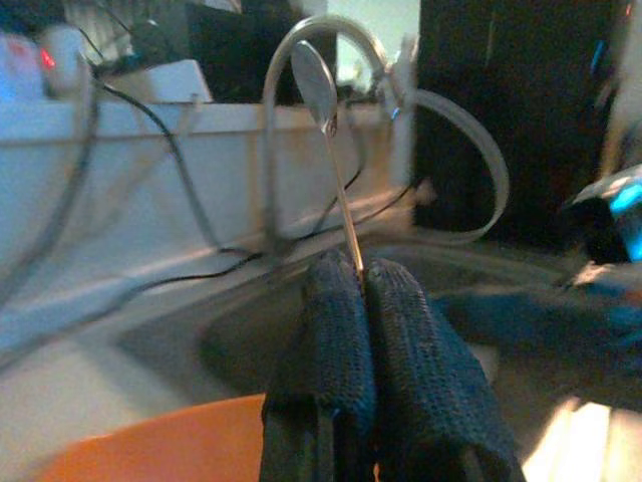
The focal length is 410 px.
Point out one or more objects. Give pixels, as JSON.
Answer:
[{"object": "metal spoon", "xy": [313, 80]}]

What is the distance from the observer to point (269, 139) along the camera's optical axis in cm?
56.3

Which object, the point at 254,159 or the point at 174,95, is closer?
the point at 174,95

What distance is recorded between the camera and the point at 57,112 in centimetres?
37.1

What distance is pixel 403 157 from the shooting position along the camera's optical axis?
788mm

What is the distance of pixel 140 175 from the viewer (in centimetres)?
45.3

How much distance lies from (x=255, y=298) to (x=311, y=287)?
1.472ft

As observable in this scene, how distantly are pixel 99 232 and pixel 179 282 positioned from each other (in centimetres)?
12.3

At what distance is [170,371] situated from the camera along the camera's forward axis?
0.375 m

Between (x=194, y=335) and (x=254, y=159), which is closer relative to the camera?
(x=194, y=335)

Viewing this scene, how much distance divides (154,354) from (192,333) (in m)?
0.048

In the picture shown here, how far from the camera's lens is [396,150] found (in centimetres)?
81.0

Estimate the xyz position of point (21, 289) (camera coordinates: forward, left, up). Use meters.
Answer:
(0.395, 0.294, -0.048)

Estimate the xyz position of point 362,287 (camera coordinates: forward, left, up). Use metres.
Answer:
(0.084, -0.009, -0.010)

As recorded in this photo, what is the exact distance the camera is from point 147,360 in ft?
1.268

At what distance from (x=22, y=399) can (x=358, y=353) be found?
1.259 ft

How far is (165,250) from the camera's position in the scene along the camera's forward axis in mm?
515
